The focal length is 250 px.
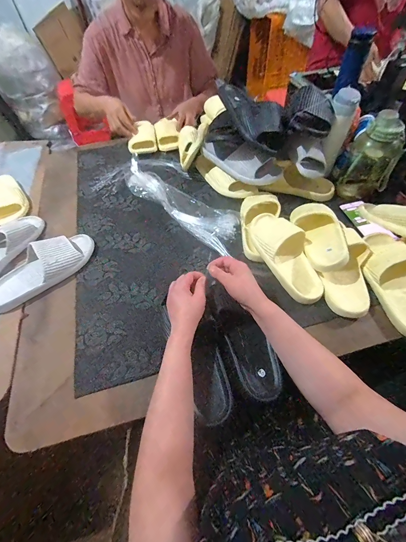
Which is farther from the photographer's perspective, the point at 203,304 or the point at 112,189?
the point at 112,189

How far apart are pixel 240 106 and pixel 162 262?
1.438 feet

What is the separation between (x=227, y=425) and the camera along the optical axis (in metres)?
0.409

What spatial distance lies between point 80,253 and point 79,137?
1.798 meters

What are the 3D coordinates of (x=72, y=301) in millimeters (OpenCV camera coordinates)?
(-299, 70, 583)

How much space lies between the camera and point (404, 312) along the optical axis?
0.518 m

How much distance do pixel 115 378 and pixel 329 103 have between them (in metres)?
0.824

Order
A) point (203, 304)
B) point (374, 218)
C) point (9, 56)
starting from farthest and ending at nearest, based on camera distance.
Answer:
1. point (9, 56)
2. point (374, 218)
3. point (203, 304)

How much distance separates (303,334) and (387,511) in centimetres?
24.9

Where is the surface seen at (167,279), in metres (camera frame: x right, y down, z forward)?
(-0.085, 0.021, 0.615)

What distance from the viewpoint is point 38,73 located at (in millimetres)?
1761

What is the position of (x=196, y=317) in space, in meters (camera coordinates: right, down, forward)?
(-0.012, 0.084, 0.461)

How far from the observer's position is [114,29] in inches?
35.42

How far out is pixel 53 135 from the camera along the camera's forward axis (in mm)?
2098

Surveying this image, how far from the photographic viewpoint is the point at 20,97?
1.926 metres

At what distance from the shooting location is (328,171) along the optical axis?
2.493ft

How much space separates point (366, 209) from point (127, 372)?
0.690 metres

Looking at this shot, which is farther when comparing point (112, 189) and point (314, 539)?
point (112, 189)

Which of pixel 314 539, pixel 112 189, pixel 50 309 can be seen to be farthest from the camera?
pixel 112 189

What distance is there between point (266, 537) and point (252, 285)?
336 mm

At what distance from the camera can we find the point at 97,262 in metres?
0.645

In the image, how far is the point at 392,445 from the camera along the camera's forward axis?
0.263 m

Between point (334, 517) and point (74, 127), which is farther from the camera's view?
point (74, 127)
